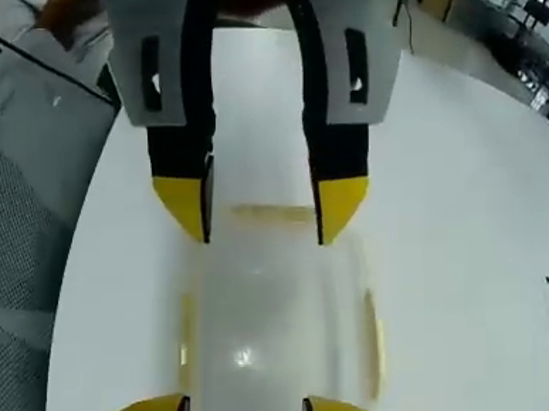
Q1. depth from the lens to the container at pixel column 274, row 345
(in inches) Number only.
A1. 8.3

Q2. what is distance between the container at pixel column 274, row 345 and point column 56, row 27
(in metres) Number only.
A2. 0.926

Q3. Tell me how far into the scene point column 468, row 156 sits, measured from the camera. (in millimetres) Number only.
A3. 373

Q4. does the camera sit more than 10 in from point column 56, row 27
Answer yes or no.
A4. yes

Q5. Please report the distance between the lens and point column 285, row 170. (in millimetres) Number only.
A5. 306

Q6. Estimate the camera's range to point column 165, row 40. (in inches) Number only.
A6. 3.3

